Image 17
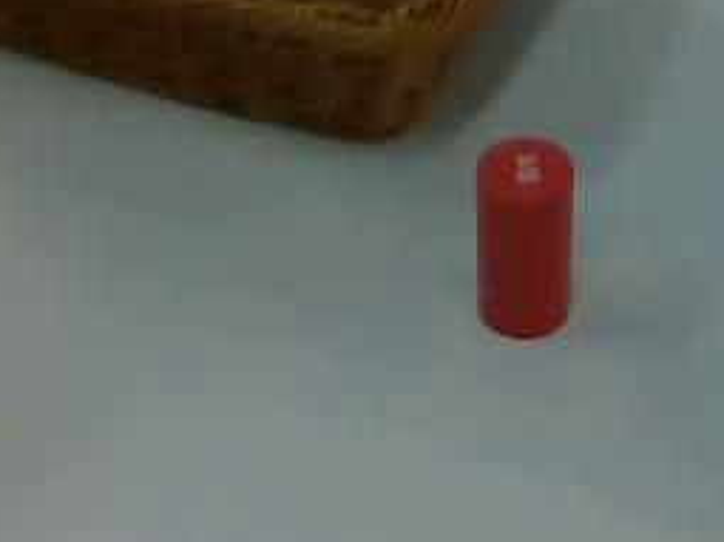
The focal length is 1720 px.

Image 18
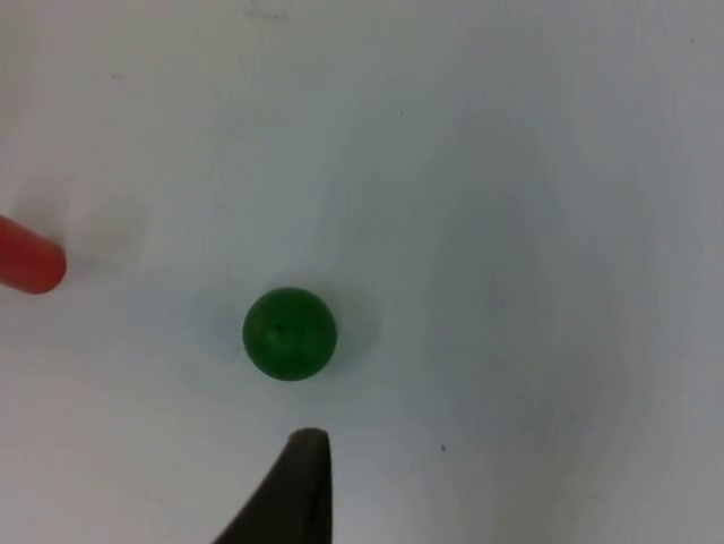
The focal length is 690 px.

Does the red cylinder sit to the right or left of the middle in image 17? right
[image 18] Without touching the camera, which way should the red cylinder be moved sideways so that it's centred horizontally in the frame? right
